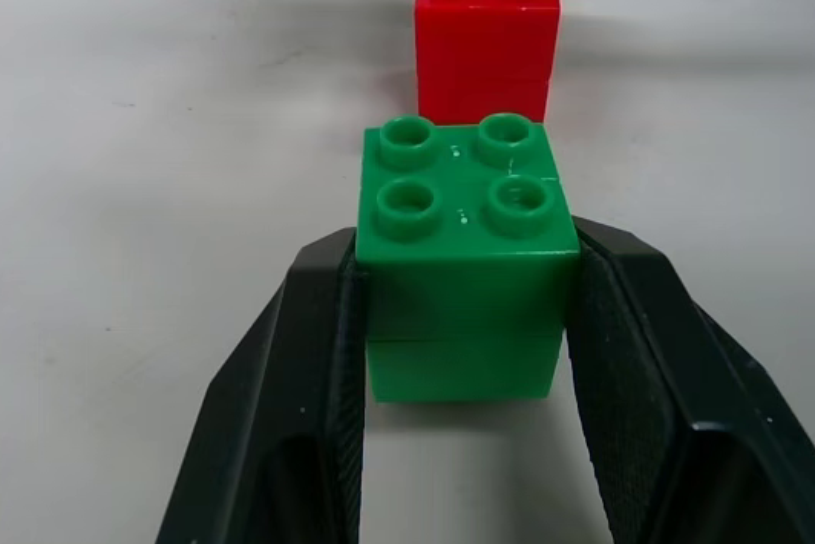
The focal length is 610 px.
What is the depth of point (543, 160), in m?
0.097
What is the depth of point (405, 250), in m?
0.082
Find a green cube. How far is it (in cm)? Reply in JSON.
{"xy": [469, 245], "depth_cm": 8.2}
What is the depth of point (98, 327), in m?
0.114
